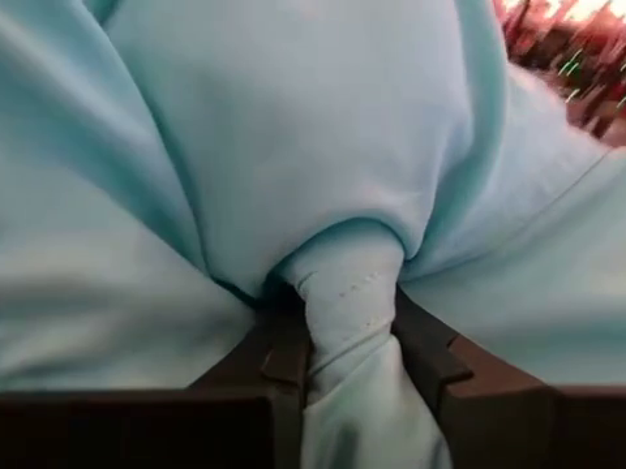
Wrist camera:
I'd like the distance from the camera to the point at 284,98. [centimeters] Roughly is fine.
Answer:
9 centimeters
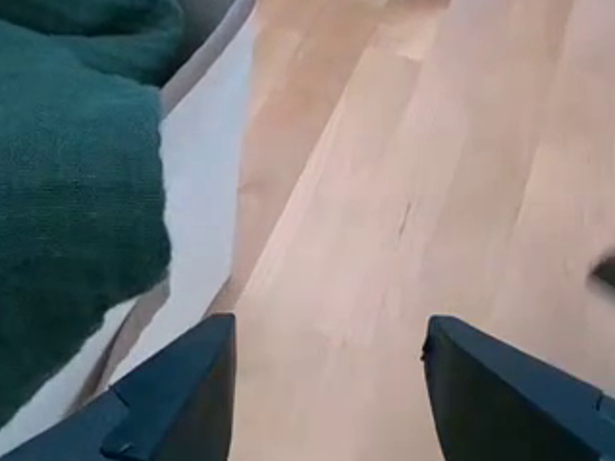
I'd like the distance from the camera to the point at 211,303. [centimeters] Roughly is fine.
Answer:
37 centimeters
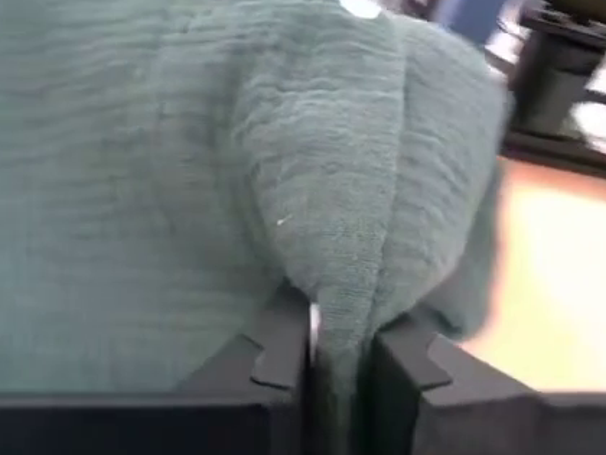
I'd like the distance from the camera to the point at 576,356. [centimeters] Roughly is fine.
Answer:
23 centimeters
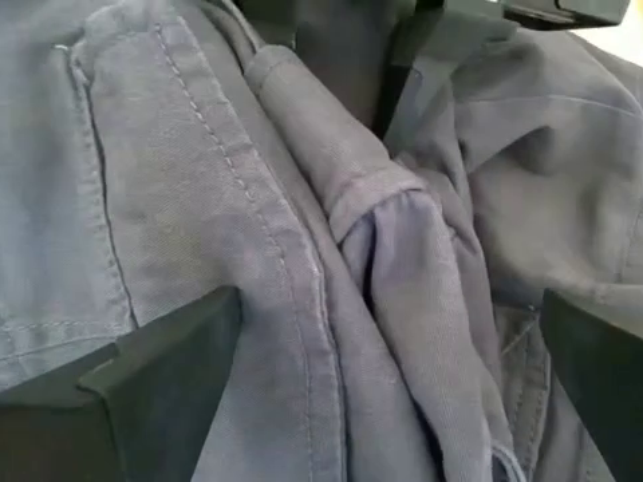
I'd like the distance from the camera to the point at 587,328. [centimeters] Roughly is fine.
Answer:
8 centimeters
